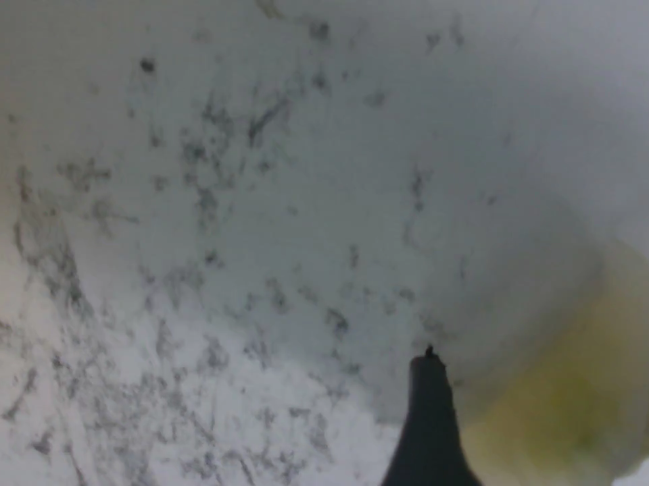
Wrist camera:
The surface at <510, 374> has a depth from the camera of 12.4 centimeters.
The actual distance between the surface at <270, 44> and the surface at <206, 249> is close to 4.3 centimeters.
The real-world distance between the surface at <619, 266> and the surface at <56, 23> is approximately 11.7 centimeters.
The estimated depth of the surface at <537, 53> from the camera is 10.6 centimeters.
